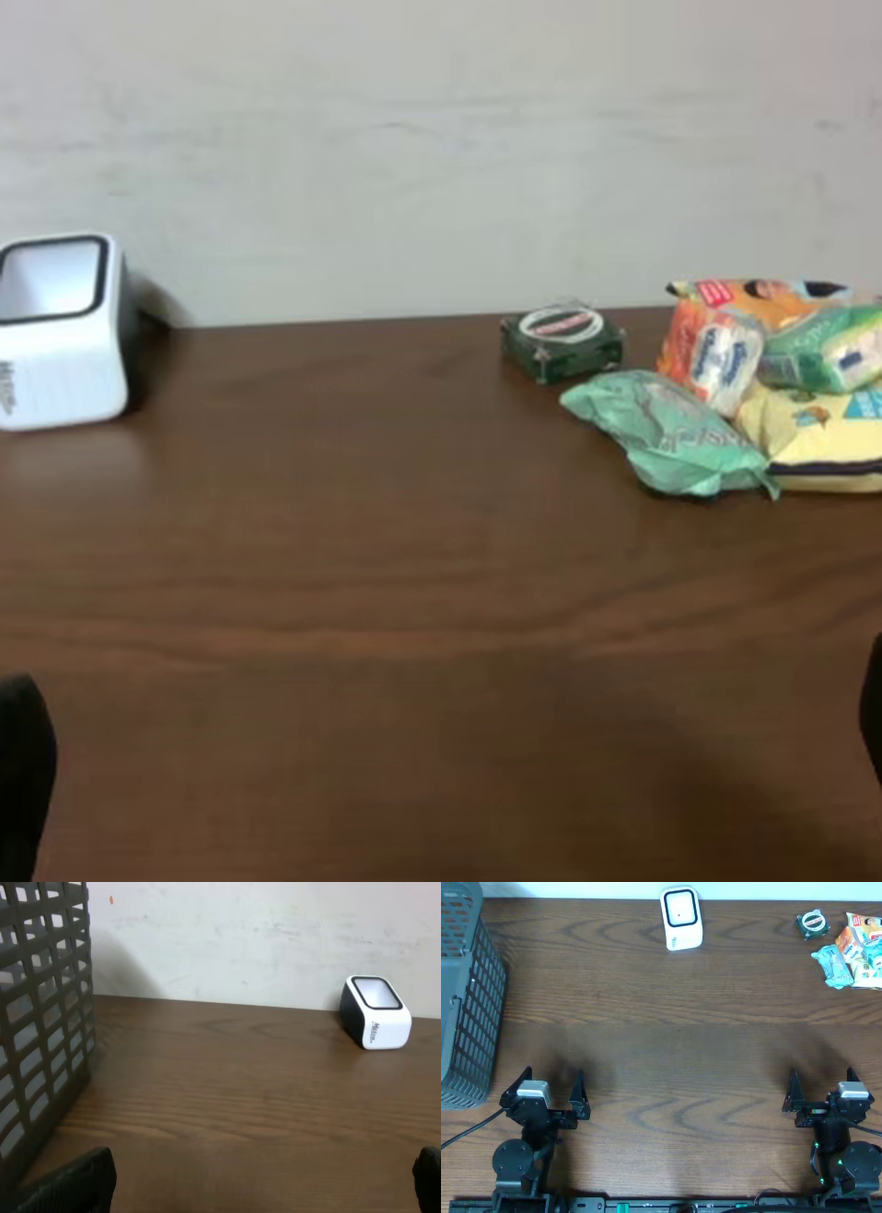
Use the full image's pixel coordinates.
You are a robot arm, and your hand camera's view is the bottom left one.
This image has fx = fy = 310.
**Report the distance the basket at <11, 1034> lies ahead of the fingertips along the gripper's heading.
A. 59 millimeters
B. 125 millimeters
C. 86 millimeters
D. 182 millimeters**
B

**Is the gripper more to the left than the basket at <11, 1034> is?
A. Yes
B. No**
B

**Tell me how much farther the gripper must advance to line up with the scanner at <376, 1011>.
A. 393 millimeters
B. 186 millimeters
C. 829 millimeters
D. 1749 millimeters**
A

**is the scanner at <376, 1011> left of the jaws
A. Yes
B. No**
B

